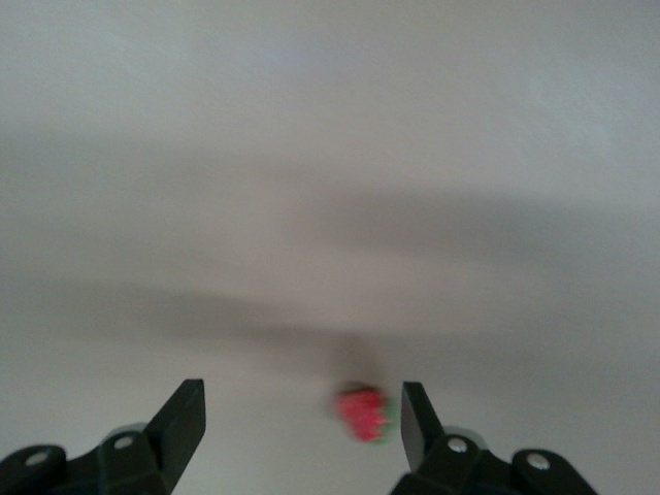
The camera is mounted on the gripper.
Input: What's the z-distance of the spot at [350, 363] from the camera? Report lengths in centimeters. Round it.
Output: 24
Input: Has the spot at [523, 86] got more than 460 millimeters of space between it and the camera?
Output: No
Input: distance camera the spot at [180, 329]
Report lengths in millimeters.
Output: 235
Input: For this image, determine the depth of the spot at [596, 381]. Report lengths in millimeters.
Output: 244
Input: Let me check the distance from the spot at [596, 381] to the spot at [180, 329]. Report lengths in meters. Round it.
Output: 0.25
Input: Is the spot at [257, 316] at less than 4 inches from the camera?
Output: No
